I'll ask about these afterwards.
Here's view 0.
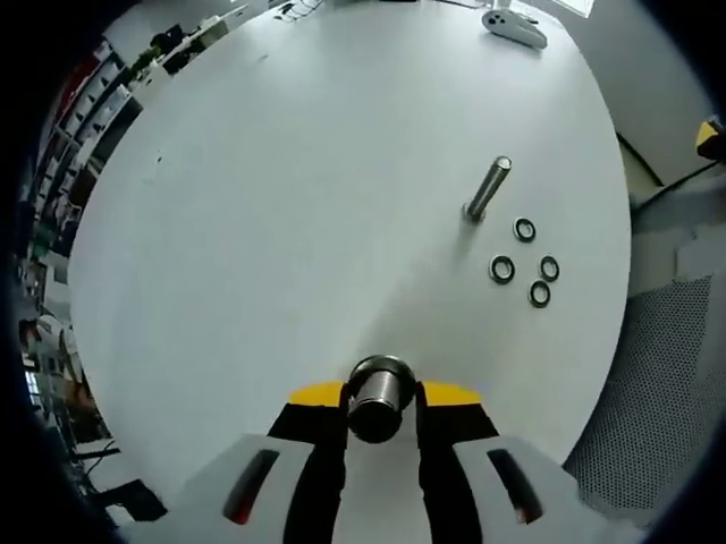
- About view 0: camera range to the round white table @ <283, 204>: 17.0cm
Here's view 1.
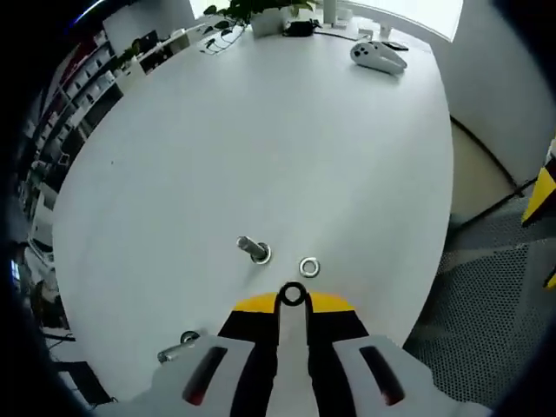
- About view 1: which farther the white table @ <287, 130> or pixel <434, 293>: The white table @ <287, 130>
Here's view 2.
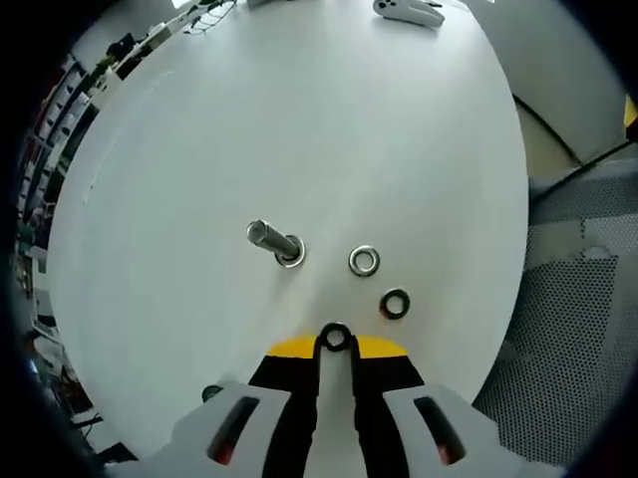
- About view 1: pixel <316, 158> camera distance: 21.2cm
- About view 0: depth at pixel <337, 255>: 15.8cm
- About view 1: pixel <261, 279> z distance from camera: 16.8cm
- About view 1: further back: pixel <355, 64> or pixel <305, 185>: Pixel <355, 64>
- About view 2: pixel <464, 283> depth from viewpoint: 12.6cm
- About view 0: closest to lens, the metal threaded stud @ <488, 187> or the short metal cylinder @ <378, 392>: The short metal cylinder
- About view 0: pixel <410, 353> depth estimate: 14.2cm
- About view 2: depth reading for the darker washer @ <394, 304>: 12.7cm
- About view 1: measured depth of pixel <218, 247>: 18.2cm
